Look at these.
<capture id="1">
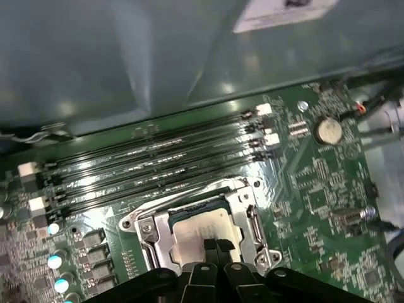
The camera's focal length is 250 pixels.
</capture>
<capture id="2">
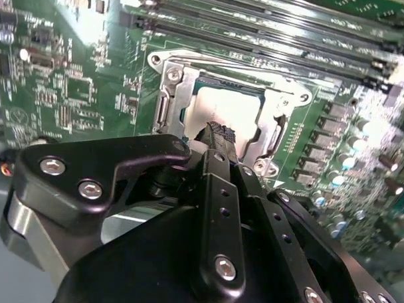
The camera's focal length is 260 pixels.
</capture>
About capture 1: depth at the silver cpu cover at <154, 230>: 163 mm
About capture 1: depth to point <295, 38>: 93 mm
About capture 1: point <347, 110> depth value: 189 mm
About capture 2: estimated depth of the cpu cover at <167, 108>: 164 mm
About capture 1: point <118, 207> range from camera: 163 mm
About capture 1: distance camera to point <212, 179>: 175 mm
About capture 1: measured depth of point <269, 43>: 92 mm
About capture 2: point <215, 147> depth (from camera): 137 mm
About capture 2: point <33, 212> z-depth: 65 mm
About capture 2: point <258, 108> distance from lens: 162 mm
